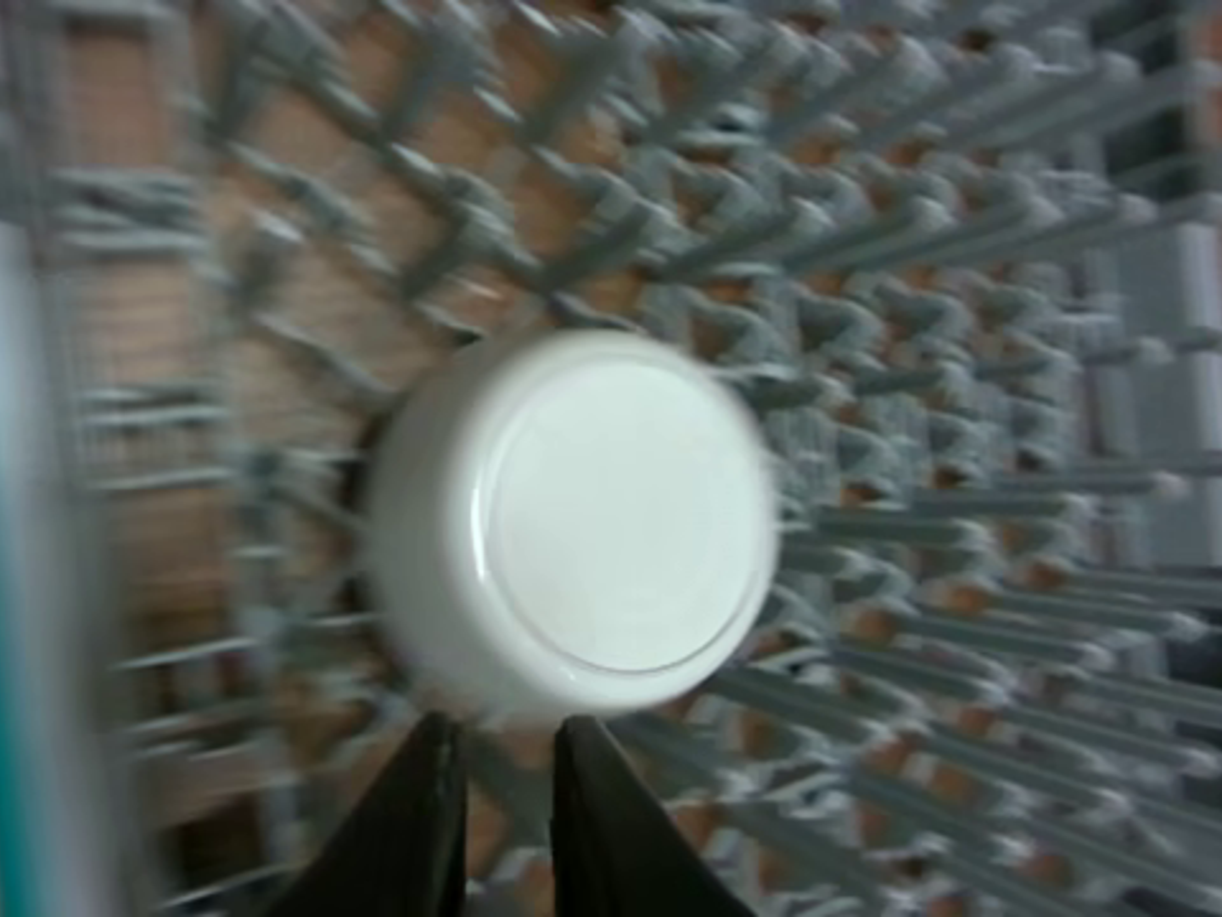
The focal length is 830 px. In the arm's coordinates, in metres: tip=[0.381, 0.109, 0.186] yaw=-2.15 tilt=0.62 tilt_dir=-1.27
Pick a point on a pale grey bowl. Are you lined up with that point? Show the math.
Pale grey bowl: pixel (579, 520)
Spot straight below the gripper: (272, 582)
Error right in the image ≈ 0.060 m
Error up in the image ≈ 0.024 m
Image right, in the arm's axes = (cos(yaw), sin(yaw)) = (cos(-2.15), sin(-2.15)) = (-0.547, -0.837)
Image up, in the arm's axes = (-sin(yaw), cos(yaw)) = (0.837, -0.547)
Move = error right · image right + error up · image up = 0.060 · (-0.547, -0.837) + 0.024 · (0.837, -0.547) = (-0.013, -0.063) m
Target = tip + move = (0.381, 0.109) + (-0.013, -0.063) = (0.368, 0.046) m
Distance to move = √((-0.013)² + (-0.063)²) = 0.064 m
Lined up (within 0.02 m)? 0.064 ≥ 0.02, so no
